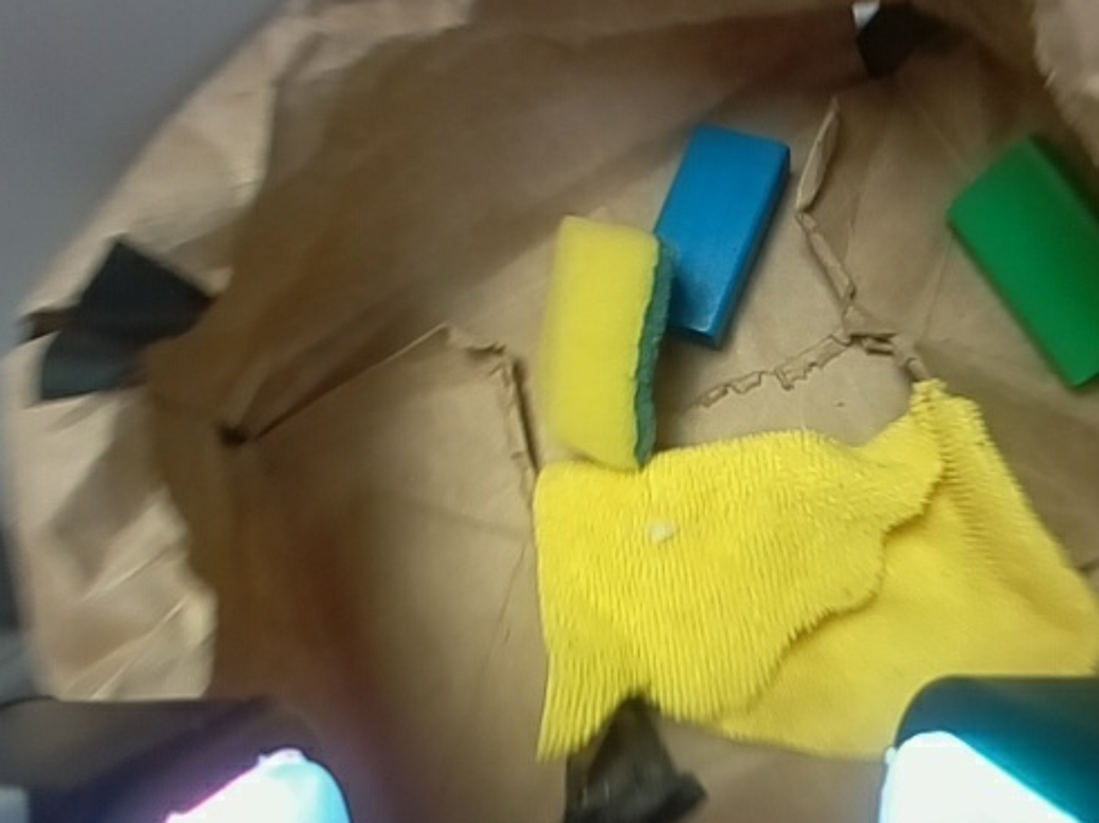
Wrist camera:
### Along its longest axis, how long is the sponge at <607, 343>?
0.063 metres

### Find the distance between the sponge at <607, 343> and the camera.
0.192 metres

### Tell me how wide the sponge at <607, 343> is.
0.032 metres

